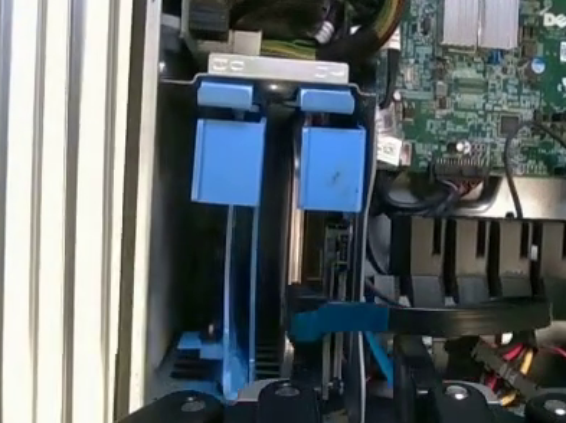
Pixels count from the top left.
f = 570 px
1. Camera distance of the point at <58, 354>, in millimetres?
349
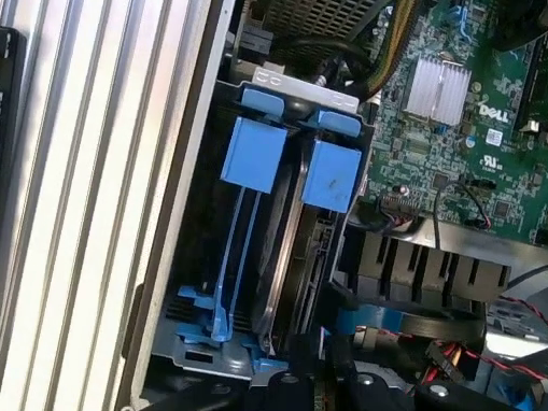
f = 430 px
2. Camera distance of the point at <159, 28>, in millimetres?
318
